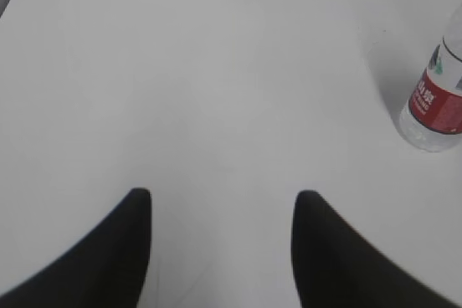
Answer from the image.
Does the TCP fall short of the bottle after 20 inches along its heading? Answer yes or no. No
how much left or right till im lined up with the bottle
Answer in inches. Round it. Right: 8 inches
